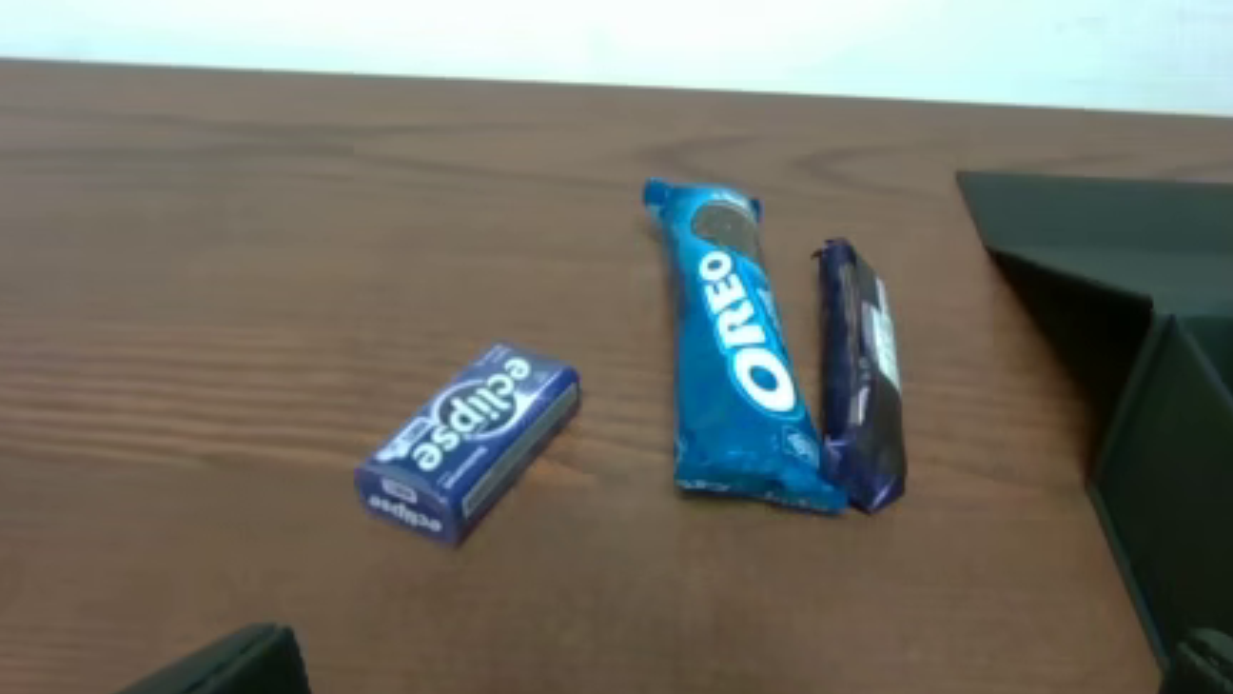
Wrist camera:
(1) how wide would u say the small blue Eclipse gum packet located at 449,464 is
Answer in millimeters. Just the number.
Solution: 40
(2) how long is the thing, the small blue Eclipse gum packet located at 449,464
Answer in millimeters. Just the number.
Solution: 79
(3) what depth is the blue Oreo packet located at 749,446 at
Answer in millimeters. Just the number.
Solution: 300
